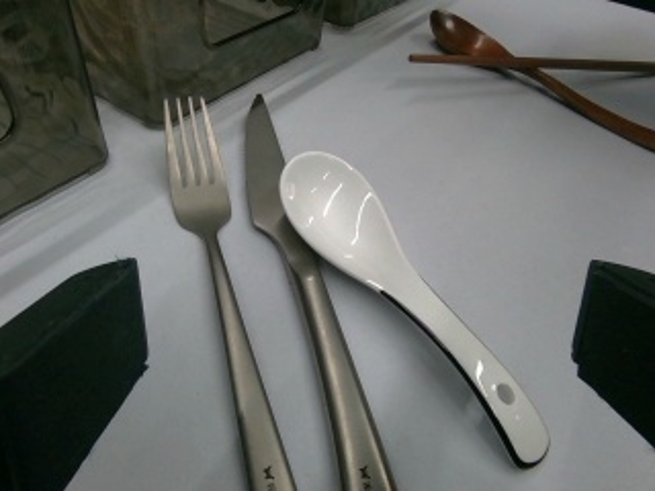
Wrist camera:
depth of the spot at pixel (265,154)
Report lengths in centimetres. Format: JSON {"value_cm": 21.1}
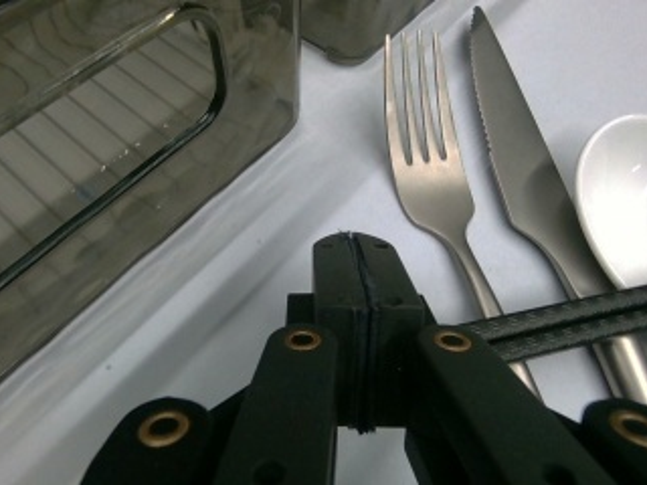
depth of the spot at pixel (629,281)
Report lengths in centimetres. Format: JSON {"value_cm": 11.9}
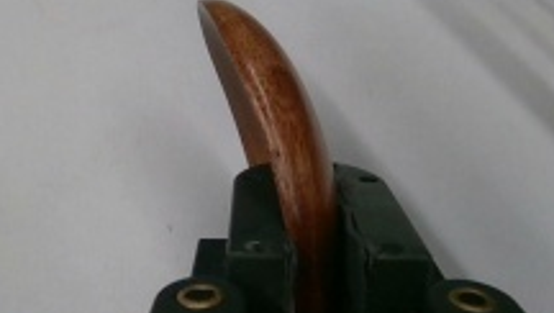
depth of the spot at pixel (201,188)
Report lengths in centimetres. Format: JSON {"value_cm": 13.3}
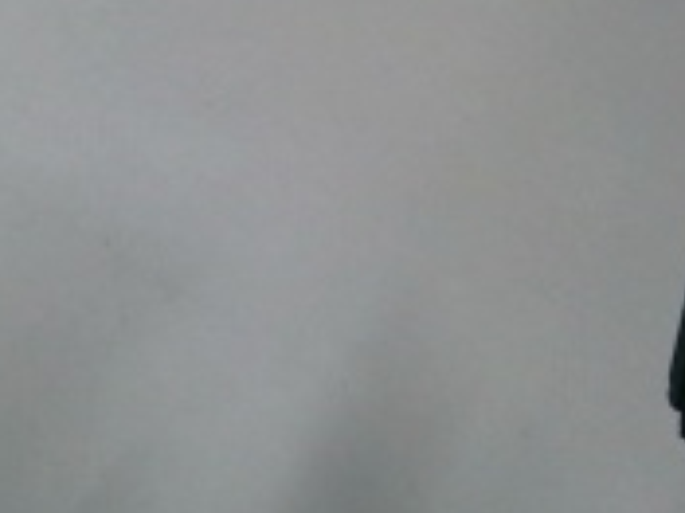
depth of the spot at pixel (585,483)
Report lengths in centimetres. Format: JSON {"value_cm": 17.2}
